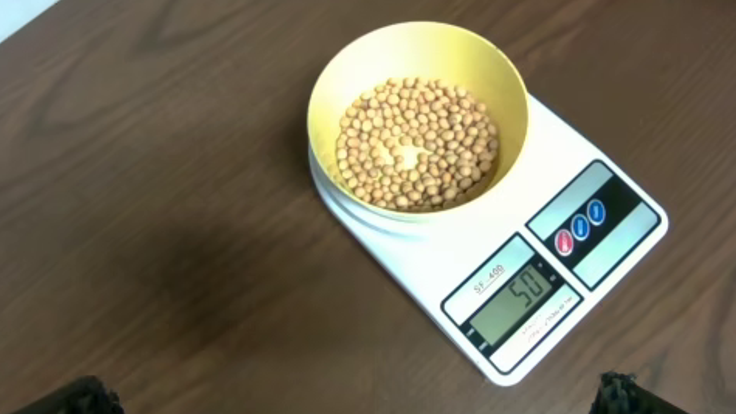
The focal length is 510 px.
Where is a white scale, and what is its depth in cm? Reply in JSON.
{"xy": [507, 273], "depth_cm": 30.0}
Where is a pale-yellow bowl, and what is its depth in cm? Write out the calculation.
Pixel: (419, 48)
Endpoints: (344, 49), (493, 188)
Span in the image = √((493 − 344)² + (188 − 49)²) = 204 px
Actual span ≈ 11.9 cm
Distance from the camera = focal length × actual span / span in the image = 510 × 11.9 / 204 = 29.8 cm
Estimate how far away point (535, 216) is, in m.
0.310
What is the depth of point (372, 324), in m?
0.316
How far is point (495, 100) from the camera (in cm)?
30.5
